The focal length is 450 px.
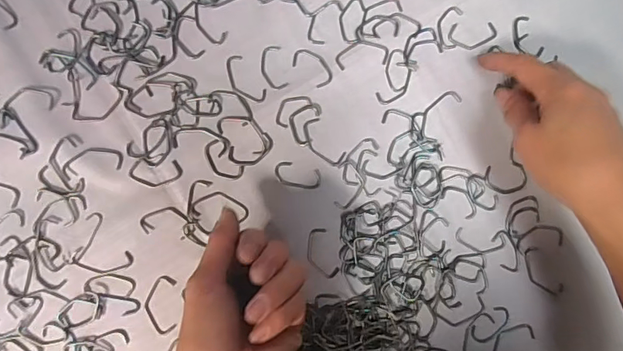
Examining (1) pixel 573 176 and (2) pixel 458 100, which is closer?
(1) pixel 573 176

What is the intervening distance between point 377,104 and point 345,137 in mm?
36

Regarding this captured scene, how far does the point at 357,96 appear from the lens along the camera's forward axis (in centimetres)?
34.6

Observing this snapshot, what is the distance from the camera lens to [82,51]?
1.108 ft

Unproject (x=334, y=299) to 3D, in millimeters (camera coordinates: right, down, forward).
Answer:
(18, 95, 352)

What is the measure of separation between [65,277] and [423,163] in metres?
0.280

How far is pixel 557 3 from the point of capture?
344 mm

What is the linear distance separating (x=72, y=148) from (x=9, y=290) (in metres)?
0.111

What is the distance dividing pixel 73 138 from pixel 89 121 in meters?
0.016

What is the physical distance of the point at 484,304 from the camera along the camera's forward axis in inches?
13.88

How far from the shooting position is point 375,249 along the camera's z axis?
350 millimetres

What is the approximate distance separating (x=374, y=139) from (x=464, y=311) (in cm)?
15.2

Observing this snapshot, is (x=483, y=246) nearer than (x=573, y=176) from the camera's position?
No

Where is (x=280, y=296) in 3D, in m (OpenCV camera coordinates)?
(-0.018, 0.072, 0.275)

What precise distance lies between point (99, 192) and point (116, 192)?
13 mm

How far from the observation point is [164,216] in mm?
345

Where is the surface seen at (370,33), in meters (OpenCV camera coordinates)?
(0.047, -0.111, 0.343)

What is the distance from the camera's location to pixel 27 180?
0.340 meters

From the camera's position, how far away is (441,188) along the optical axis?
1.143 feet

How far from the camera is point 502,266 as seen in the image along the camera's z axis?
353mm

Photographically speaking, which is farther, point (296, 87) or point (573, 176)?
point (296, 87)
